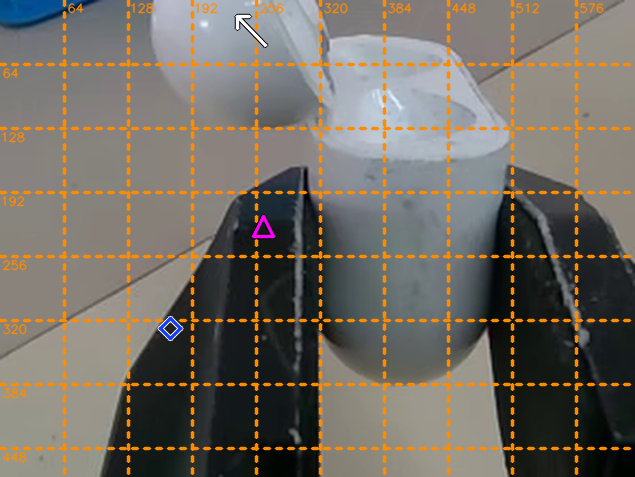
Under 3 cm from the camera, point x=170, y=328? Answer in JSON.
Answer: {"answer": false}
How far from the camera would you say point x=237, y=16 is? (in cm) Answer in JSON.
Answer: {"answer_cm": 7.5}
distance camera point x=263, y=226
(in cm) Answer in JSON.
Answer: {"answer_cm": 7.8}
